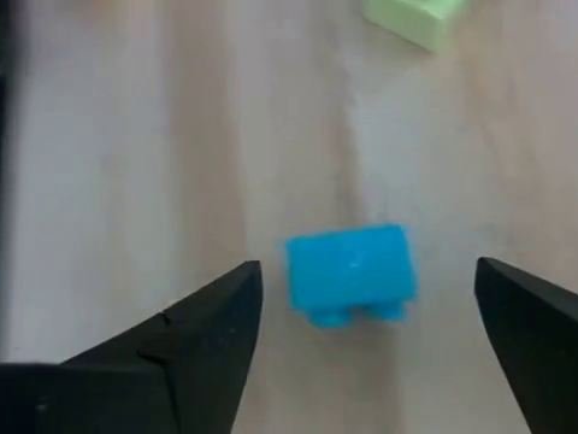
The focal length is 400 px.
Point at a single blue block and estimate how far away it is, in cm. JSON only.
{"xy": [352, 274], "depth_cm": 10.3}
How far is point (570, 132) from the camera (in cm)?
13.7
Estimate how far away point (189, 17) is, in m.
0.168
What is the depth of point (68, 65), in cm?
17.0
